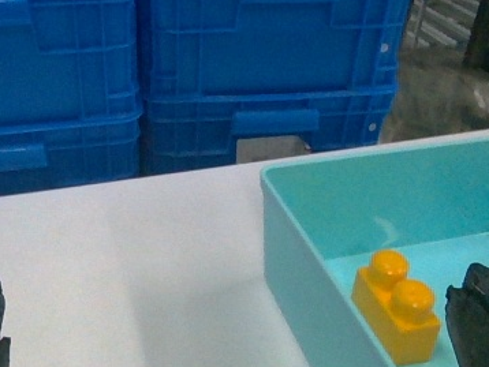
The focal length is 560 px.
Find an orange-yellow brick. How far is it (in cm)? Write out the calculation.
Position in the image: (395, 303)
Endpoints: (370, 262), (431, 354)
Size in pixels = sqrt((431 - 370)^2 + (354 - 262)^2) = 110 px
True size ≈ 7.0 cm
Distance = focal length * true size / size in pixels = 560 * 7.0 / 110 = 35.6 cm
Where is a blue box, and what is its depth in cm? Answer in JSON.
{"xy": [191, 134], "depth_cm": 66.0}
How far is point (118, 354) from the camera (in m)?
0.38
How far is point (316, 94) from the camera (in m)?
0.66
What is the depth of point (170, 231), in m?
0.50
